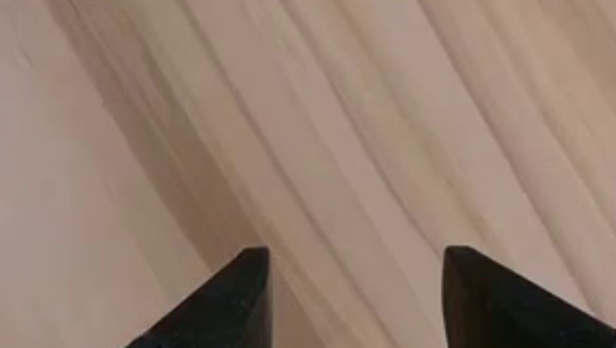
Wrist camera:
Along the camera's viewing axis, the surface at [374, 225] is 312 mm out.
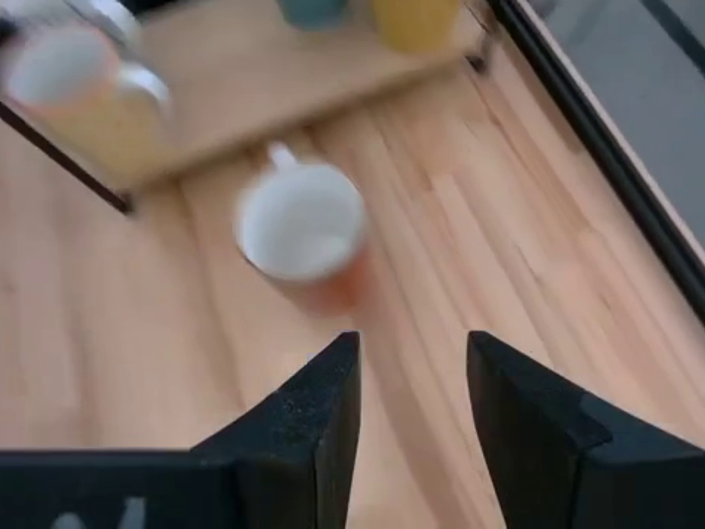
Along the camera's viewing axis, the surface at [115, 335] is 447 mm out.
